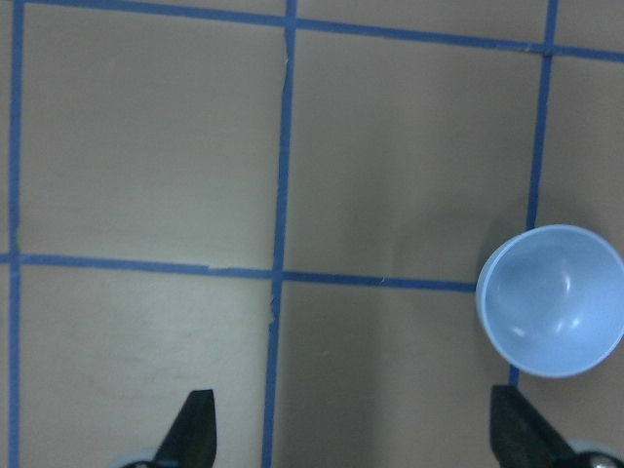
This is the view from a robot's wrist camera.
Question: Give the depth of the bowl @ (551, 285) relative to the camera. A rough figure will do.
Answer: 44 cm

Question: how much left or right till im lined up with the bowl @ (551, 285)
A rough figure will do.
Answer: 22 cm to the right

